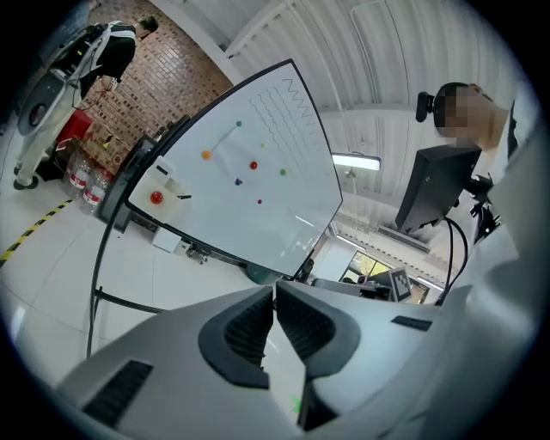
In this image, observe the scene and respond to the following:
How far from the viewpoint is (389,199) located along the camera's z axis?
6.667 feet

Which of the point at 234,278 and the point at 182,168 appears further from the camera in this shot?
the point at 234,278

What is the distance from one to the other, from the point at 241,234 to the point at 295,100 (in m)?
0.69

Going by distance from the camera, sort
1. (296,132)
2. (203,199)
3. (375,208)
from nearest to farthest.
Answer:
(203,199)
(296,132)
(375,208)

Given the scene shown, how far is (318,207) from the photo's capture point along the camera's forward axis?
941mm

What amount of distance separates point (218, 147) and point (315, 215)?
0.79 m

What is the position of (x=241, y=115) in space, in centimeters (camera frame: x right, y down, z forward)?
(-12.0, -36.4, 38.7)

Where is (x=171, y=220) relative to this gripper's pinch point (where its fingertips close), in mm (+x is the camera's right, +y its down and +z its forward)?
(-354, -43, 259)

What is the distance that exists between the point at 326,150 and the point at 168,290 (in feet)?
6.40

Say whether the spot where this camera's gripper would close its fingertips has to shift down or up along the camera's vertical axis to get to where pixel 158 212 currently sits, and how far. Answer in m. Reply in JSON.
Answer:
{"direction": "up", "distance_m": 0.065}

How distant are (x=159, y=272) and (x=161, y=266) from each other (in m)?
0.11

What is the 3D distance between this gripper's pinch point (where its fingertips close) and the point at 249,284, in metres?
2.79

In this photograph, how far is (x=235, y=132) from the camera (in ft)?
1.32

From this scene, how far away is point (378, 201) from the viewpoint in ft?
7.12

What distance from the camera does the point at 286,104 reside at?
47.6 cm

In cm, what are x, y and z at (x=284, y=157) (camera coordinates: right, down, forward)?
(4.8, -28.3, 58.2)

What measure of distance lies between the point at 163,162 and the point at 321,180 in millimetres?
857

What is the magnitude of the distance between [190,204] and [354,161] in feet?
6.52

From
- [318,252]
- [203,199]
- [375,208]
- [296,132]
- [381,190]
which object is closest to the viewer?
[203,199]

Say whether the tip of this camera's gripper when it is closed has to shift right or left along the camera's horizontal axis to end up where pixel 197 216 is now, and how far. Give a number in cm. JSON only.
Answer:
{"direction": "left", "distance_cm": 28.4}

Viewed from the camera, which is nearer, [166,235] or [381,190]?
[166,235]

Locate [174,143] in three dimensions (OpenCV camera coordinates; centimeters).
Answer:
(-29.7, -22.0, 29.6)

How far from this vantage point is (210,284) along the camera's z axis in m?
1.65

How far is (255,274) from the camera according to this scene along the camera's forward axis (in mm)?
2705

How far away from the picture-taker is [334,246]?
519.6 cm

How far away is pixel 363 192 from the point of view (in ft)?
7.98
